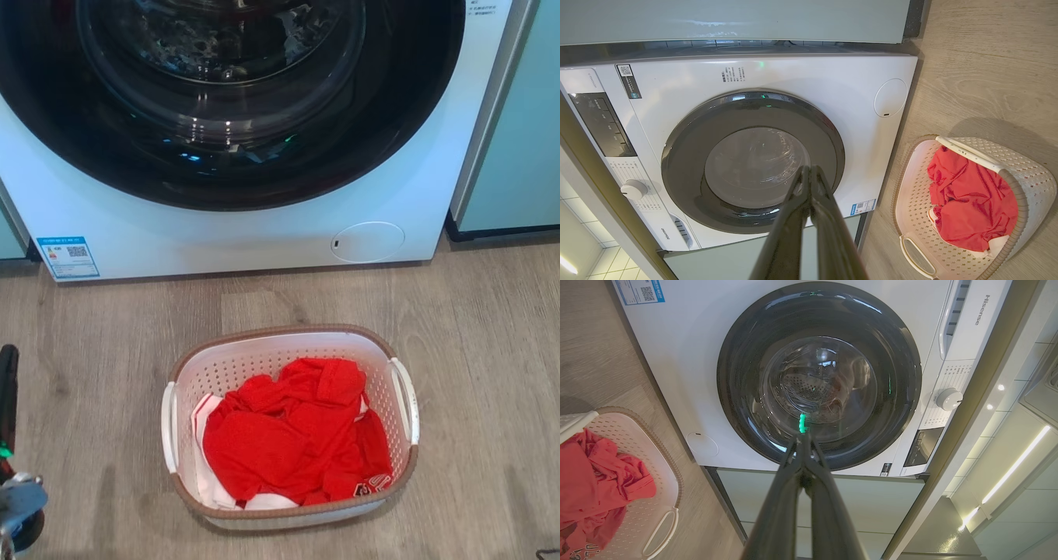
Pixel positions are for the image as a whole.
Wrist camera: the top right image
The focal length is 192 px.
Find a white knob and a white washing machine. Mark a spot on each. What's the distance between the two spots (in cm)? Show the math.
White knob: pixel (633, 189), depth ≈ 46.6 cm
White washing machine: pixel (688, 93), depth ≈ 41.1 cm
Gap in the image plane ≈ 29.0 cm
Depth gap = 46.6 - 41.1 = 5.5 cm
Total distance = √(gap in the image plane² + depth gap²) = √(29.0² + 5.5²) = 29.5 cm
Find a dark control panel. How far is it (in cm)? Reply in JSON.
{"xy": [601, 124], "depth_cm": 40.0}
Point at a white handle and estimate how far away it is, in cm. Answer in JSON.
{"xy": [916, 252], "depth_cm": 45.7}
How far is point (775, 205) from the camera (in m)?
0.636
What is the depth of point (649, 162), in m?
0.458
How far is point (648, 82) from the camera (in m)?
0.385
